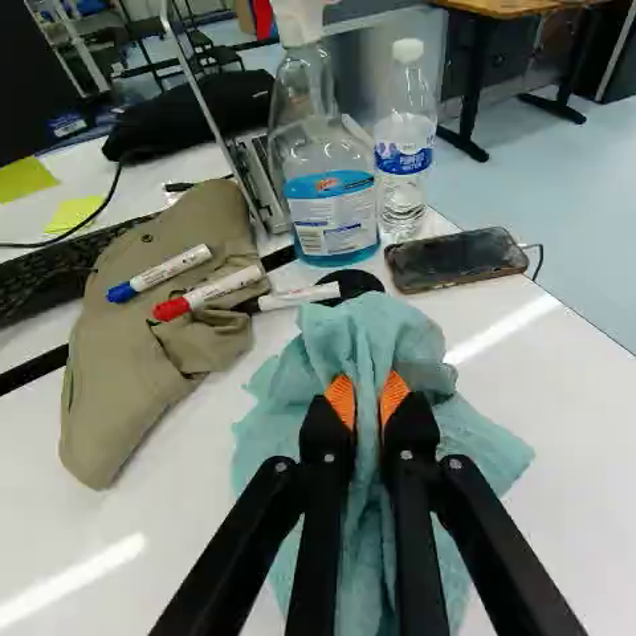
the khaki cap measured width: 29 cm
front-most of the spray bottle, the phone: the spray bottle
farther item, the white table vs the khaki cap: the khaki cap
